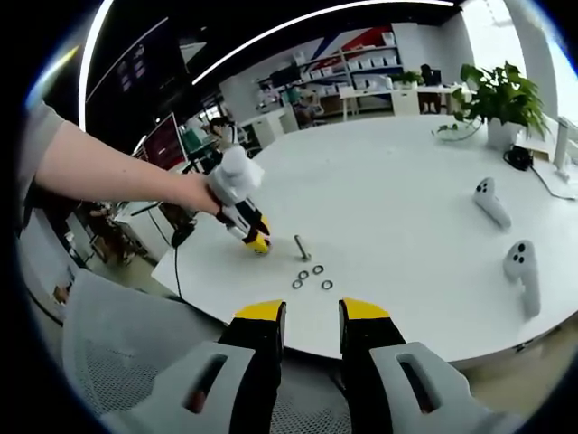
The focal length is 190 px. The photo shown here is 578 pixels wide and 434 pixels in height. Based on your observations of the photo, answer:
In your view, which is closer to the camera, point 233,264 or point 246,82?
point 233,264

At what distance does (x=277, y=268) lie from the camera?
0.359 metres

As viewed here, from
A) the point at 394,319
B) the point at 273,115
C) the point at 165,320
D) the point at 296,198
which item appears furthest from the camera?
the point at 273,115

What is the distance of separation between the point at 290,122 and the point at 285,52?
2723mm

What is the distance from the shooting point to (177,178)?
0.247m

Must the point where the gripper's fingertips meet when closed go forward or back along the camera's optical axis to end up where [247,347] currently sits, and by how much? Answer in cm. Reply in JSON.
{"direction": "back", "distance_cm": 6.5}

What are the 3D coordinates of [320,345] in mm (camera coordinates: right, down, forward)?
(22, 177, 221)

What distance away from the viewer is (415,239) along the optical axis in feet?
0.994

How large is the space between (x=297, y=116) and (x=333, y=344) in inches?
174.74

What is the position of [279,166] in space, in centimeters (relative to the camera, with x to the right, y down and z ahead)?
(-10.2, -21.0, 77.5)

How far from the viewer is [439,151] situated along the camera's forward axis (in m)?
0.504

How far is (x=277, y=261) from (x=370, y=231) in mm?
193

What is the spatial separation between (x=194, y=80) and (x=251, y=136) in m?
3.017

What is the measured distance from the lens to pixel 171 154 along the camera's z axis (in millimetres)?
684

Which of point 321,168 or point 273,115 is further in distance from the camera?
point 273,115

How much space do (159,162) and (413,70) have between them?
5.459 metres

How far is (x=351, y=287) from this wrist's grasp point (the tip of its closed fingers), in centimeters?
17.2

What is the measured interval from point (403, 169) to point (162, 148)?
100.0cm

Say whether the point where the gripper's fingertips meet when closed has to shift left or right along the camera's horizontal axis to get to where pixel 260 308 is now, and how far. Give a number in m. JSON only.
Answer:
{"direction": "left", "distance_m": 0.036}

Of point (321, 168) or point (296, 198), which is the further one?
point (321, 168)

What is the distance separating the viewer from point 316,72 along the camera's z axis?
4.345m

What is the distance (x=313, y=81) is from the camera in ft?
14.965

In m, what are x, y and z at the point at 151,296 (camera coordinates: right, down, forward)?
(-0.326, 0.168, 0.285)

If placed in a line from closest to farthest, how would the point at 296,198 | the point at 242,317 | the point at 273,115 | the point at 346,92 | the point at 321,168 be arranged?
1. the point at 242,317
2. the point at 296,198
3. the point at 321,168
4. the point at 346,92
5. the point at 273,115

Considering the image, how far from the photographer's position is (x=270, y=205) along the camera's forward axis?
551 mm

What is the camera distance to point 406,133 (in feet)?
2.254

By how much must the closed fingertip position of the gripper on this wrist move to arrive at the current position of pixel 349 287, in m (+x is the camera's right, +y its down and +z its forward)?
(0.059, 0.055, 0.153)
